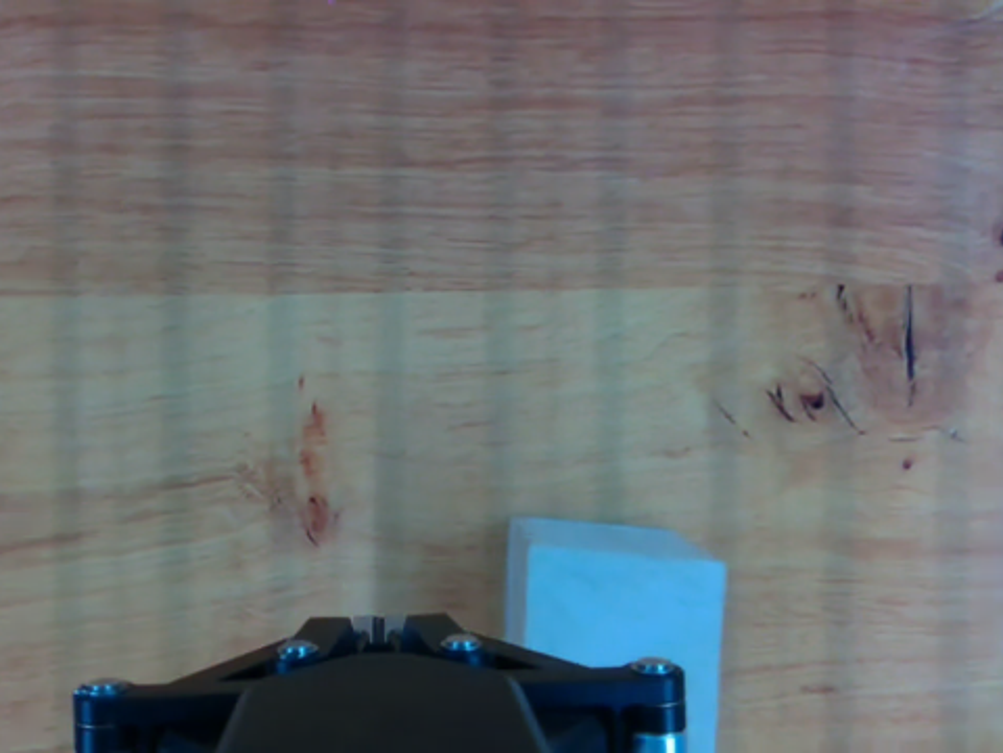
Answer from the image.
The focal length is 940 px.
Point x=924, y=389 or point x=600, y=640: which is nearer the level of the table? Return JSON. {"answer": "point x=924, y=389"}
